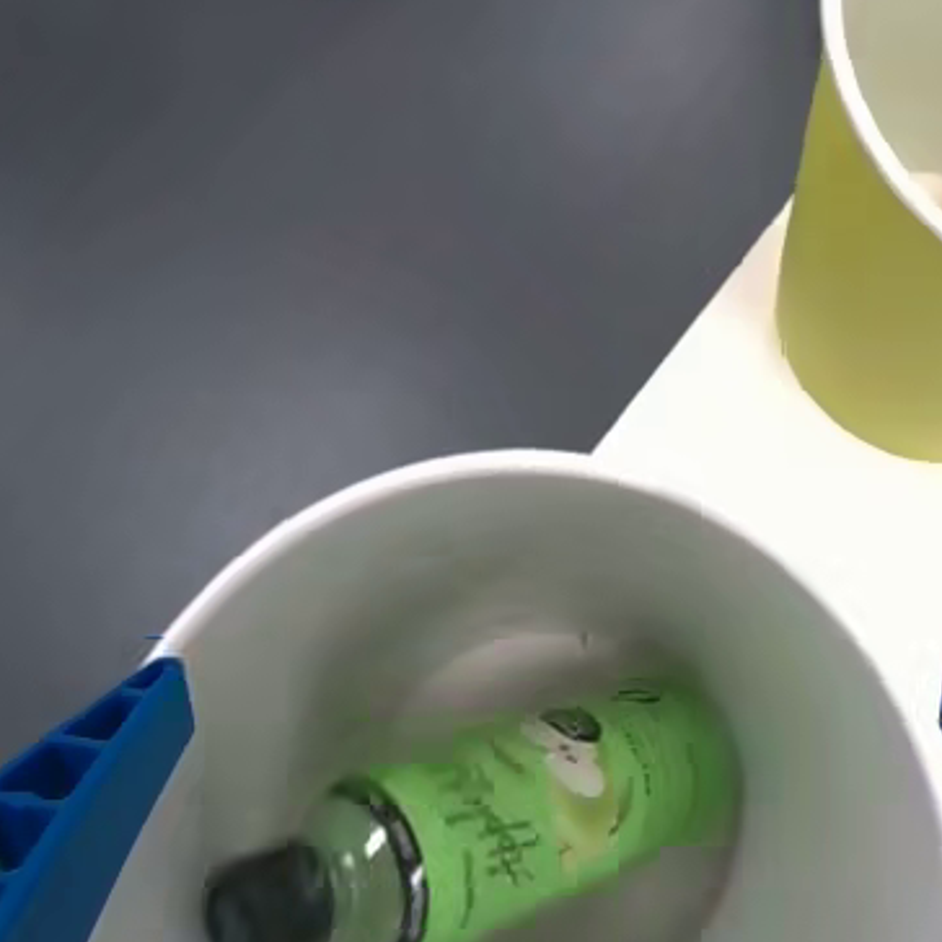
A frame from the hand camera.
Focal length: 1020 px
Question: To correct an aim that landed on the bottle at x=433, y=860 when the black cap at x=278, y=904 was the target, which way in the image should it move, right or left?
Answer: Left.

Question: If someone claimed the black cap at x=278, y=904 is smaller than the bottle at x=433, y=860, would they be in error?
Answer: No.

Question: In a largest-first ranking, would it be wrong to place the bottle at x=433, y=860 behind the black cap at x=278, y=904?
Answer: Yes.

Question: Which horizontal direction in the image must a gripper holding the bottle at x=433, y=860 go to deliver it to the black cap at x=278, y=904, left or right?
Answer: Left.

